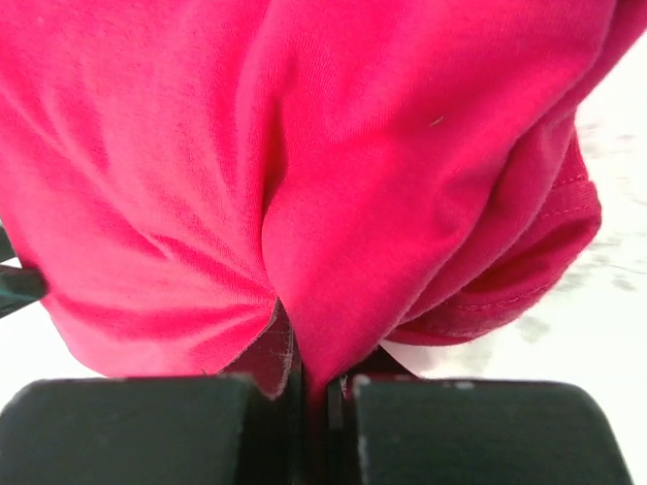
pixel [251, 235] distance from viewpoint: 11.7 cm
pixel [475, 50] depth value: 9.1 cm
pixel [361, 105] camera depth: 10.0 cm
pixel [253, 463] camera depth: 3.9 cm
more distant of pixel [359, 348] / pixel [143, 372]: pixel [143, 372]
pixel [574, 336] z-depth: 14.7 cm
